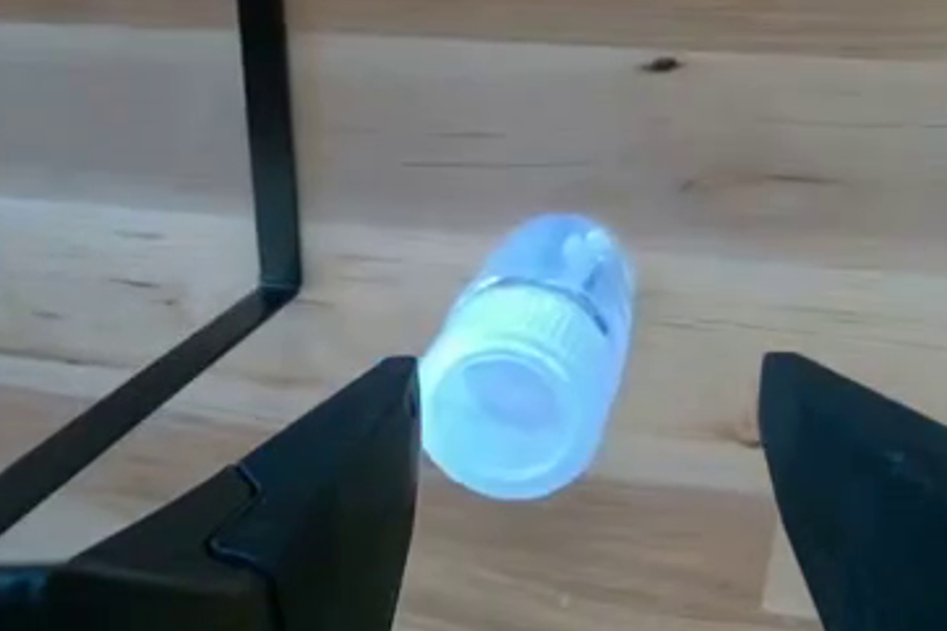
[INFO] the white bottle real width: 0.032 meters
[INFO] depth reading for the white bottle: 0.131 meters
